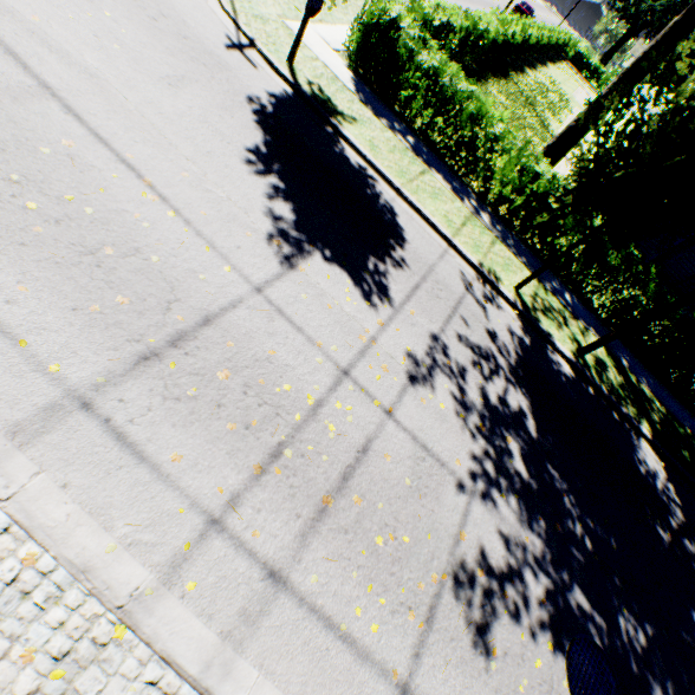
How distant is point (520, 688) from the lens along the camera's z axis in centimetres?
460

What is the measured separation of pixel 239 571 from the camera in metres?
3.71

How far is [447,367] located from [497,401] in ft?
4.10

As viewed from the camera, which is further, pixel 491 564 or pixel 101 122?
pixel 101 122

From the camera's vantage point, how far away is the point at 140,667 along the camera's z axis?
9.88 feet

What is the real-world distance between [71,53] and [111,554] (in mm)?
7421

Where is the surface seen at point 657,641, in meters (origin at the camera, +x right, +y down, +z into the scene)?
(5.19, 4.92, 6.25)

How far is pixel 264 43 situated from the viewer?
9414 millimetres

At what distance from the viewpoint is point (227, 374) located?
469cm

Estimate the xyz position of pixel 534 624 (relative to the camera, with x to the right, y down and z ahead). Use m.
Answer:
(2.60, 3.85, 5.18)

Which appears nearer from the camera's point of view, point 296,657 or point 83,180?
point 296,657

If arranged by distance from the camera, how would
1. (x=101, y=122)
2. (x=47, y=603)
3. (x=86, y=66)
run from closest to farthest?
(x=47, y=603)
(x=101, y=122)
(x=86, y=66)

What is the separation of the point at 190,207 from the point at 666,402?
44.5 ft

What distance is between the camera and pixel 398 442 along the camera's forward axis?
5.56 meters

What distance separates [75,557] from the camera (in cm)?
314

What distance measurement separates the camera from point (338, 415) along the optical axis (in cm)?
525

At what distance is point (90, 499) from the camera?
339 centimetres

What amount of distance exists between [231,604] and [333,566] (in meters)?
1.17

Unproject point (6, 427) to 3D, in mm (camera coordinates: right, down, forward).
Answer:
(-3067, 720, 3342)

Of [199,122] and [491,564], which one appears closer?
[491,564]

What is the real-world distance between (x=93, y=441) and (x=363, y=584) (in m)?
3.27

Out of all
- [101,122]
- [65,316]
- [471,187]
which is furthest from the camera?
[471,187]

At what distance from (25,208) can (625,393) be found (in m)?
12.9
